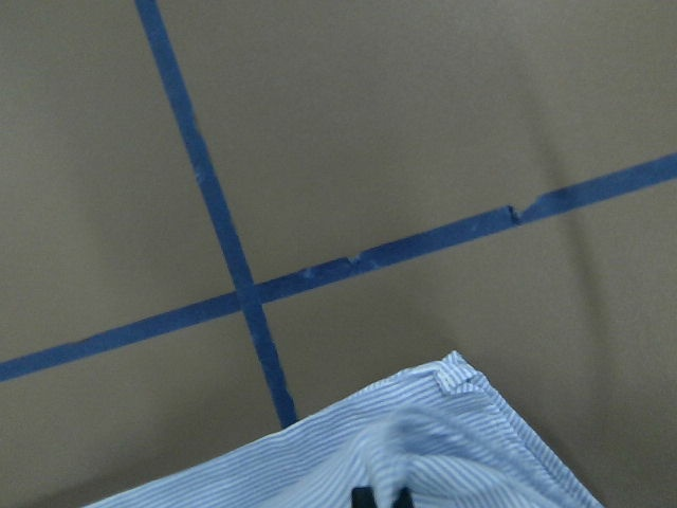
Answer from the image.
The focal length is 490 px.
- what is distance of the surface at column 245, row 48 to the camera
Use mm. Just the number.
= 217
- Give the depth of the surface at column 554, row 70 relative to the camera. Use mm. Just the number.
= 197
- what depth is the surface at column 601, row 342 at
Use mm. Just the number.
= 205
